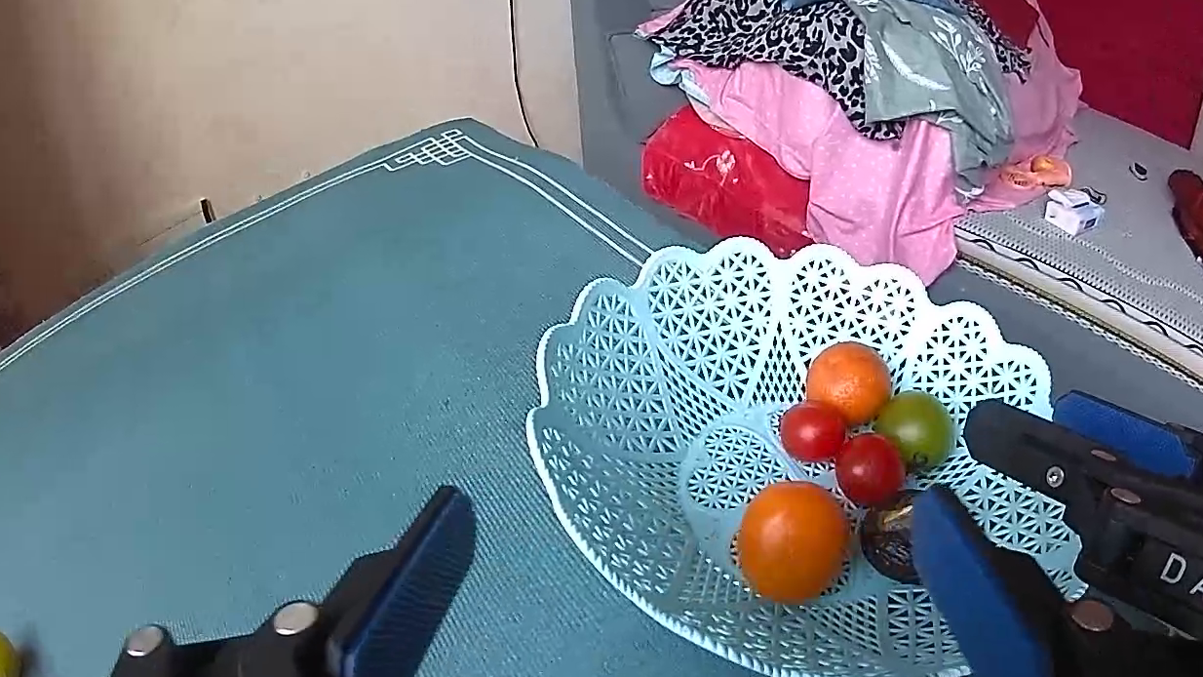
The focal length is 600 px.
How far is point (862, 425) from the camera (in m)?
0.248
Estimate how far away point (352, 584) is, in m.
0.073
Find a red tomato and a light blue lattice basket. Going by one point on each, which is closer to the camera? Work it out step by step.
Red tomato: pixel (811, 429), depth ≈ 23.1 cm
Light blue lattice basket: pixel (671, 376), depth ≈ 26.1 cm
Comparison: 23.1 < 26.1
Closer to the camera: red tomato
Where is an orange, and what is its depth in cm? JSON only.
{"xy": [795, 530], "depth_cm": 17.8}
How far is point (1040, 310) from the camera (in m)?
1.027
